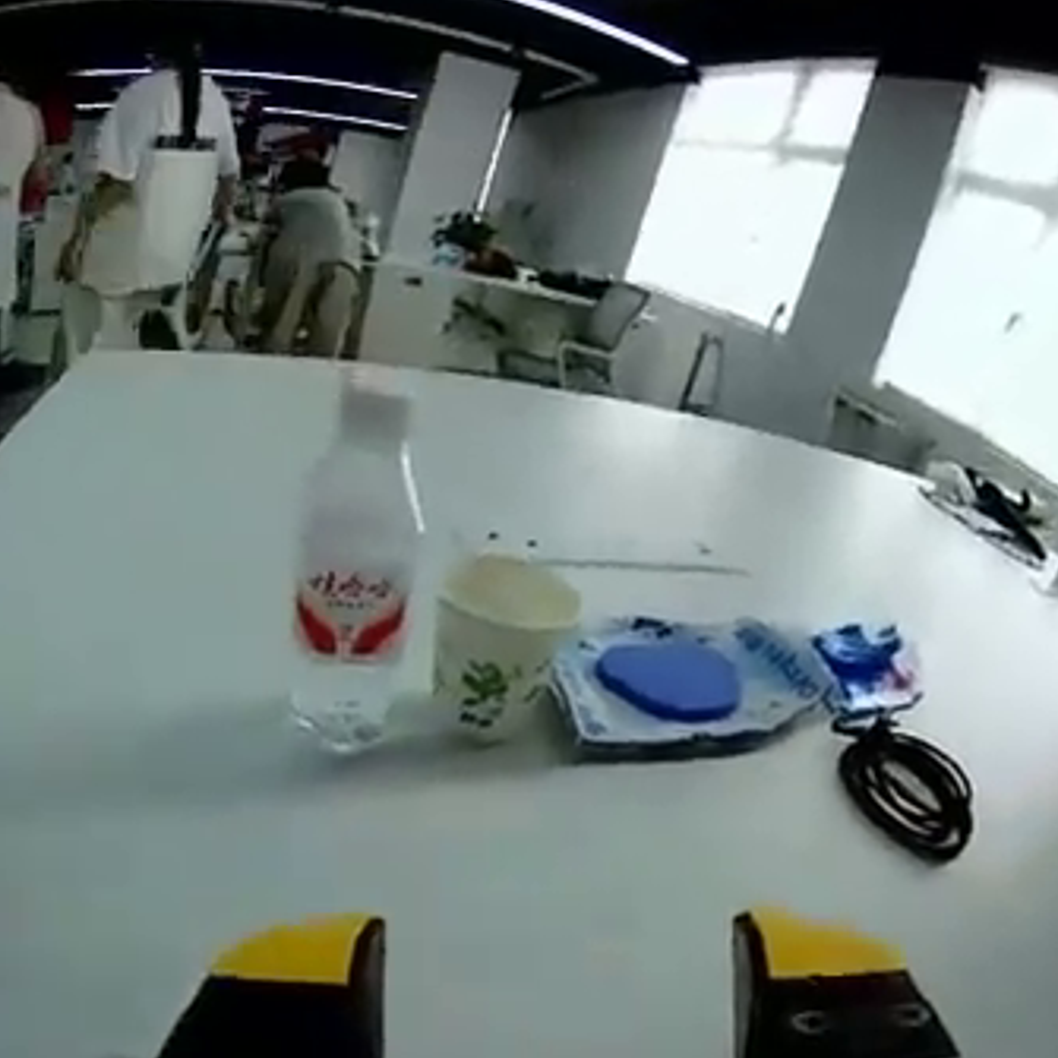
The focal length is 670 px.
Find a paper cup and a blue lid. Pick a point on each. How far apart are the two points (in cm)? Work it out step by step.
Paper cup: at (510, 611), depth ≈ 33.1 cm
Blue lid: at (677, 680), depth ≈ 42.7 cm
Difference in the image plane ≈ 10.9 cm
Depth difference = 42.7 − 33.1 = 9.6 cm
Straight-line distance = √(difference in the image plane² + depth difference²) = √(10.9² + 9.6²) = 14.5 cm
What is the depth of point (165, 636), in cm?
34.0
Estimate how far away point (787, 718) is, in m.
0.422
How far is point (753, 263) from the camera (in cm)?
329.3
